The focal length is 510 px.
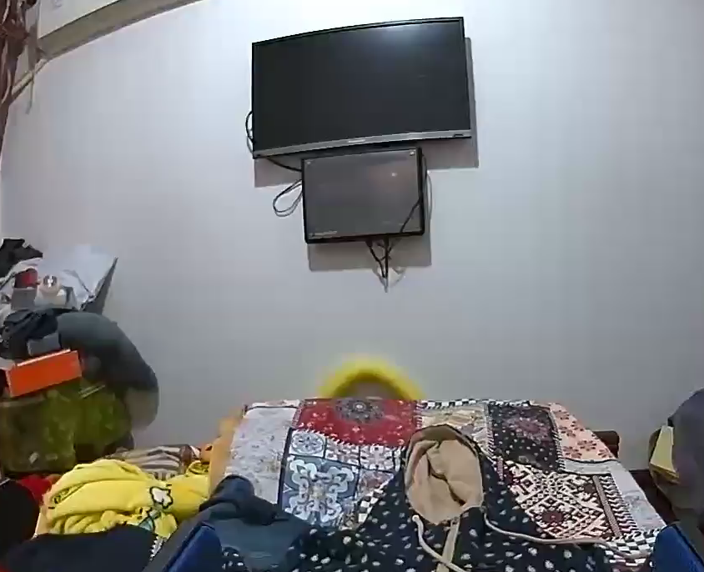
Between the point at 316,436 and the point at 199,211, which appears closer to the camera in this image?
the point at 316,436

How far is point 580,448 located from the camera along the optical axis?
88.1 cm

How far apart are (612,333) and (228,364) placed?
4.506 ft

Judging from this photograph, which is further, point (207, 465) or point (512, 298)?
point (512, 298)

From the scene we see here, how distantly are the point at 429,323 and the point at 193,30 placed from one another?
4.787 feet

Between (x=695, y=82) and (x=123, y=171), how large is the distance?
215.3cm

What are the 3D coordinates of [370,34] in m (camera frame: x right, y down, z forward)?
(0.033, -0.856, 1.602)

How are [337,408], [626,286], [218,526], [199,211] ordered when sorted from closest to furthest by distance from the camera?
[218,526], [337,408], [626,286], [199,211]

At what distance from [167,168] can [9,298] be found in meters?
0.788

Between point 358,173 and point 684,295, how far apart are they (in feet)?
3.905

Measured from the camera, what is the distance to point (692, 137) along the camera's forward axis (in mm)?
1486

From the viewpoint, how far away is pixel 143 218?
6.155 ft

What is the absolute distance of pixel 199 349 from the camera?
73.61 inches

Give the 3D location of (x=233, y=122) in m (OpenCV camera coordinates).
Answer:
(-0.439, -0.599, 1.782)

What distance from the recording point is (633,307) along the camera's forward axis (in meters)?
1.574

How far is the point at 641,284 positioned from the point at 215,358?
5.047ft

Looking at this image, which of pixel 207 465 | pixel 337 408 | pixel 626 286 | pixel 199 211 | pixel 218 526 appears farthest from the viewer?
pixel 199 211

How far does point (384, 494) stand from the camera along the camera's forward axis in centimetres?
73.7

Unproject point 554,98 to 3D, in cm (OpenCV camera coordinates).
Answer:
(64.6, -65.9, 157.2)

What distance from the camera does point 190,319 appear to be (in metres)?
1.867

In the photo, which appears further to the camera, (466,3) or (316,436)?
(466,3)

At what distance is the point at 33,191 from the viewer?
198.0 cm

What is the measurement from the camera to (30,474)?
5.075 ft
